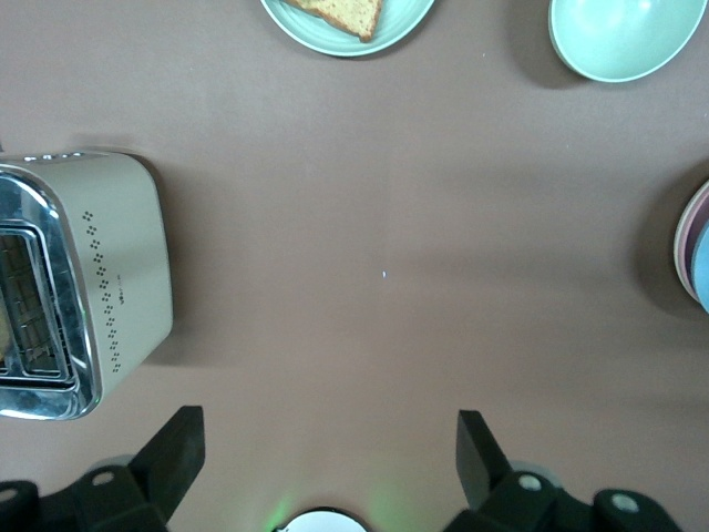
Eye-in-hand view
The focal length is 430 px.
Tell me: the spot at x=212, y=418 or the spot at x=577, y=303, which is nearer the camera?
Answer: the spot at x=577, y=303
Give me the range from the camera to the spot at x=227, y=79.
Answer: ~18.7 inches
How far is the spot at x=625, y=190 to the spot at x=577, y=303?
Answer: ~5.7 inches
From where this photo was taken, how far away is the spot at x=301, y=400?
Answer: ~23.7 inches
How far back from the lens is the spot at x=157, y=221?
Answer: ~19.7 inches
